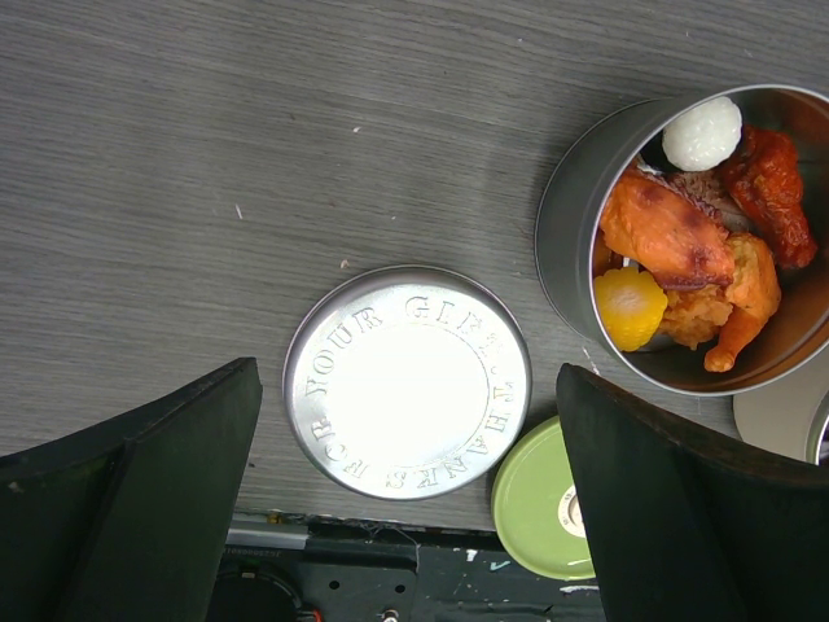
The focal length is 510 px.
the steel lid at (407, 379) forward separation from the fingertips along the gripper's axis	5.9 centimeters
the green lid at (536, 515) forward separation from the fingertips along the gripper's axis	1.6 centimeters
side offset from the fingertips to the green lid at (536, 515)	7.5 centimeters right
